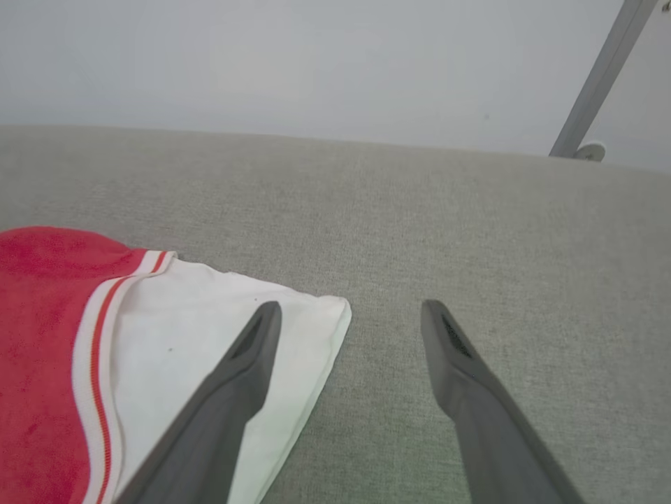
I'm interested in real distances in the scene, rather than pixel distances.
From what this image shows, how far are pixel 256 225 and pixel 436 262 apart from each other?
0.427 feet

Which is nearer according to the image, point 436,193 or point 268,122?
point 436,193

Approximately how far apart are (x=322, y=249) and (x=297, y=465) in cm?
12.7

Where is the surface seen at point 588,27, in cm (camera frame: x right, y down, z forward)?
(27.7, -24.5, 35.4)

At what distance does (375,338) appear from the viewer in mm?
194

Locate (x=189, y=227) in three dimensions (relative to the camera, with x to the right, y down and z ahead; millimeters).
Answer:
(-107, -18, 253)

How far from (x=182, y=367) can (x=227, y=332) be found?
0.089 ft

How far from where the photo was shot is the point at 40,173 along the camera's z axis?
1.004 feet

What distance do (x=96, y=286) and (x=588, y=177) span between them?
0.385 meters

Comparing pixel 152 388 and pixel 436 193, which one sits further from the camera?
pixel 436 193

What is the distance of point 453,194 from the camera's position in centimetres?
27.6

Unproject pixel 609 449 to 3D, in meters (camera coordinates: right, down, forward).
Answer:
(0.131, 0.095, 0.156)

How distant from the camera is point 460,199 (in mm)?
272

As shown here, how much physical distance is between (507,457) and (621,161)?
622 mm

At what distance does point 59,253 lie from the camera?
0.667 feet

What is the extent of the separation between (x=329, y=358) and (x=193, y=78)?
43.8 centimetres

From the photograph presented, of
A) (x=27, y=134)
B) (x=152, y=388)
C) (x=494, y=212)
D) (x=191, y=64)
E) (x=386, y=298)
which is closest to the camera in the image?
(x=152, y=388)

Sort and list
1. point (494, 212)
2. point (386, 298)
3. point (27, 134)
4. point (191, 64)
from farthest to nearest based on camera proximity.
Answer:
point (191, 64)
point (27, 134)
point (494, 212)
point (386, 298)

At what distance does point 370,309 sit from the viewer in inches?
8.09

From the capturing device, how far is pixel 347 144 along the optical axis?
330 mm

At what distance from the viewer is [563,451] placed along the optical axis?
156 millimetres

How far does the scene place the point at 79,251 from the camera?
0.207 m

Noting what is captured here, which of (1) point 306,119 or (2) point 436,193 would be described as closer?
(2) point 436,193
